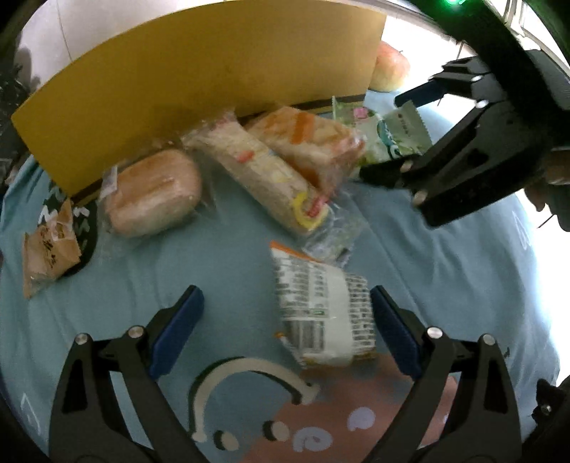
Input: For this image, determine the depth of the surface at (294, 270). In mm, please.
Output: 99
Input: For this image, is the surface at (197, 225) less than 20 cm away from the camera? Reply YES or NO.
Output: YES
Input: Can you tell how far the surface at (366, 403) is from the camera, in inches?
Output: 3.4
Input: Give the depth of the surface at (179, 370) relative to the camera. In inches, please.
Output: 3.6
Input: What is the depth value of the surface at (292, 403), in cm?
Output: 8.8
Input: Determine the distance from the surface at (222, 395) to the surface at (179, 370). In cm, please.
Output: 2.8
